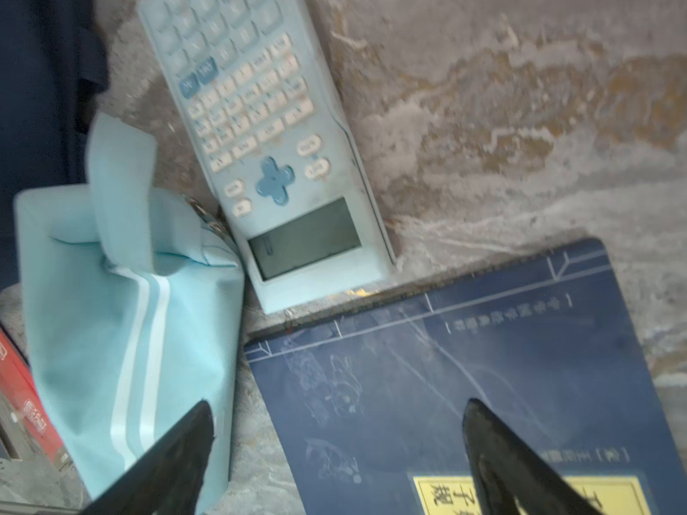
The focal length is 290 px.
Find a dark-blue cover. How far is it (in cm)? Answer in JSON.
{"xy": [523, 338], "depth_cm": 12.3}
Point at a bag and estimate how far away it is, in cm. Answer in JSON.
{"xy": [121, 279], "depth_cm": 15.0}
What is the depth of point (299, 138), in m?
0.132
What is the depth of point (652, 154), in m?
0.103
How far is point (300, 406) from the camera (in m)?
0.175
